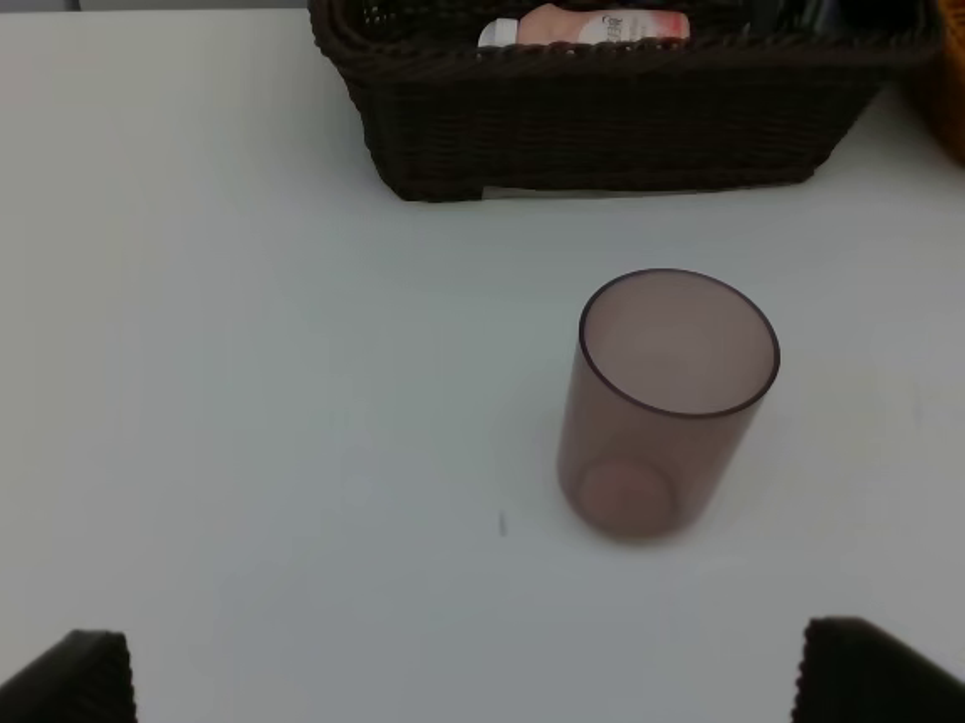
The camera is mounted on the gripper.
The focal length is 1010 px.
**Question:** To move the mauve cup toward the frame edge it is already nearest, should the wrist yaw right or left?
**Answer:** left

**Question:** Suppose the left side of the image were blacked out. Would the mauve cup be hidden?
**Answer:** no

